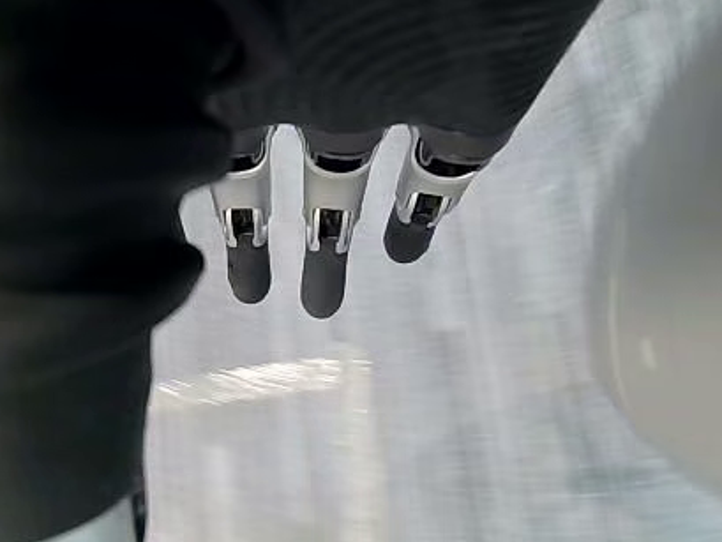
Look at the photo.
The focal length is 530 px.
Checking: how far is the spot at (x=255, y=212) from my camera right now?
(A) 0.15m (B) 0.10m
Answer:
A
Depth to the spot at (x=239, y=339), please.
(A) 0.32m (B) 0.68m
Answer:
B
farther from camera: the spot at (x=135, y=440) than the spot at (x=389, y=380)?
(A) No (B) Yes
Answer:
A
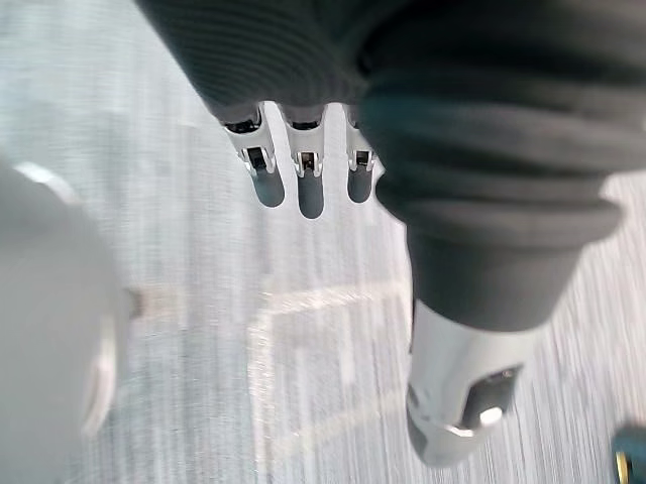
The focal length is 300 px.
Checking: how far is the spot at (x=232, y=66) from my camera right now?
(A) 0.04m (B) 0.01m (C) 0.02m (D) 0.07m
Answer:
D
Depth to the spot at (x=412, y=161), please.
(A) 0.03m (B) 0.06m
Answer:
B
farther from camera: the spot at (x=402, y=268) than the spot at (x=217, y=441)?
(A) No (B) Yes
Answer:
B
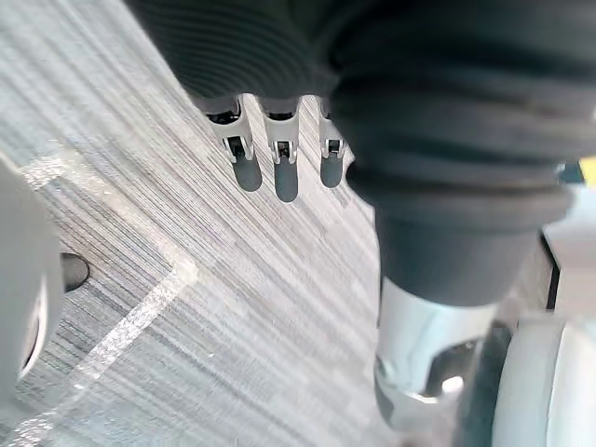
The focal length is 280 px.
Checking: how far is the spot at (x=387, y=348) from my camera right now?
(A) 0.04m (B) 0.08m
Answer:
B
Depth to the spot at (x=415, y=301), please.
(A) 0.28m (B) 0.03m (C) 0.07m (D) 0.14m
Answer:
C
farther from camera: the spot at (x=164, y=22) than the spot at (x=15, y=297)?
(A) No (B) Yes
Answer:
A
